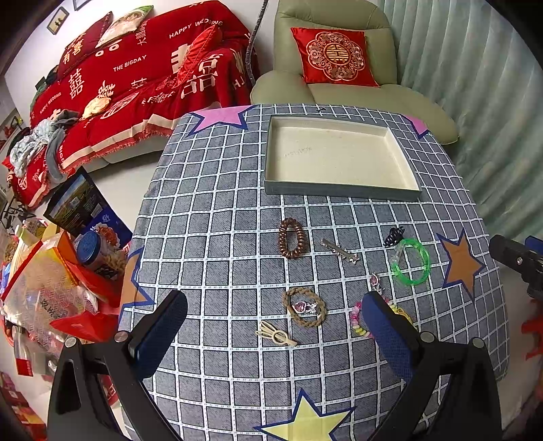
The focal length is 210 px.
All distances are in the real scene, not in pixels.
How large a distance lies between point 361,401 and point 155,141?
1.297 m

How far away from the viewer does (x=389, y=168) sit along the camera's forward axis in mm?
381

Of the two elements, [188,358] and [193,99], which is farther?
[193,99]

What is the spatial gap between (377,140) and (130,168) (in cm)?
146.7

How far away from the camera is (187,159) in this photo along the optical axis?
1.334 ft

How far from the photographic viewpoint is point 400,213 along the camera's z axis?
0.330 m

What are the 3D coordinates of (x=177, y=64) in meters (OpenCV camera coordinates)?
(-0.641, -1.112, 0.948)

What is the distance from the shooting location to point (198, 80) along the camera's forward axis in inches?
27.09

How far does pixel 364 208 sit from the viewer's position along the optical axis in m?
0.336

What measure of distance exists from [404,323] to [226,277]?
0.814 ft

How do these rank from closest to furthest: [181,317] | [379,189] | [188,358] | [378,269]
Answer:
1. [181,317]
2. [188,358]
3. [378,269]
4. [379,189]

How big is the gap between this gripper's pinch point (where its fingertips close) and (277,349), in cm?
15.9

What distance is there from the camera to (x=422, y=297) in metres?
0.257

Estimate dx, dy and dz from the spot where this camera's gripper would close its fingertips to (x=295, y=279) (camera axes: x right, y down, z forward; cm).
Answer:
(2.9, 3.1, 15.3)

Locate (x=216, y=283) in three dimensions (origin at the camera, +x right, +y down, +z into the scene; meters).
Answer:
(-0.082, 0.072, 0.283)

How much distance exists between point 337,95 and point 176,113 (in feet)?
2.450

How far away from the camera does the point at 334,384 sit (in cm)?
21.1

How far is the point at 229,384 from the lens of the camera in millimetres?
216

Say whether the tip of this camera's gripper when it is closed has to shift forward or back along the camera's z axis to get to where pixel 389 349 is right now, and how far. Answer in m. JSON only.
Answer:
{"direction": "back", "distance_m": 0.058}

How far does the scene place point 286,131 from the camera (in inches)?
17.21

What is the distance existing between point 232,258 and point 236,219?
0.217 ft

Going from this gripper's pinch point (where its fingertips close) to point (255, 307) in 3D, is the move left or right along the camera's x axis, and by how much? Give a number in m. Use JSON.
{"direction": "left", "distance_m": 0.025}

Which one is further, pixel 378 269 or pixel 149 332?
pixel 378 269

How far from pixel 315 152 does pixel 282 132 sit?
0.315 ft

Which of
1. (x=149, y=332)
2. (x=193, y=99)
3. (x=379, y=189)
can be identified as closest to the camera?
(x=149, y=332)

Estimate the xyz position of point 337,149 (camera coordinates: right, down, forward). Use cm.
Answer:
(13.4, -17.5, 40.4)

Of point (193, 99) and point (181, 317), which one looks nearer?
point (181, 317)
